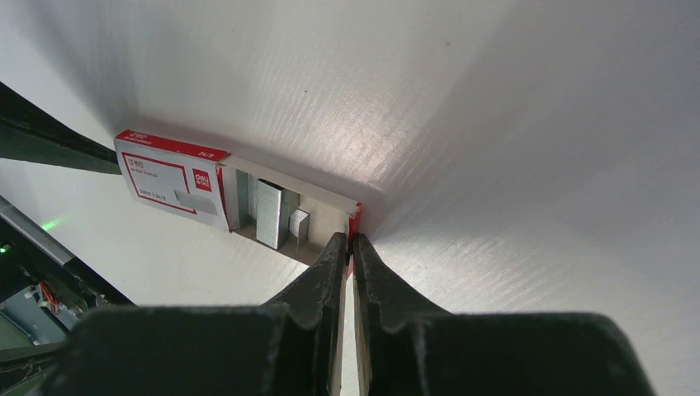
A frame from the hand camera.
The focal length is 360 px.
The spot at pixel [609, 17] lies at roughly 3.1 in from the camera.
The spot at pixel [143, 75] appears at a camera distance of 6.3 in.
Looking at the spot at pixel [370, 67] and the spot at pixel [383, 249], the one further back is the spot at pixel [383, 249].
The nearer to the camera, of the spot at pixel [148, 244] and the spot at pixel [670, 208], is the spot at pixel [670, 208].
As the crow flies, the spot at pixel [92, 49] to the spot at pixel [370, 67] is 5.6 in.
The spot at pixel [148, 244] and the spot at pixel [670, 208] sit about 10.9 in from each other.
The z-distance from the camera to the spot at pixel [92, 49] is 6.5 in.
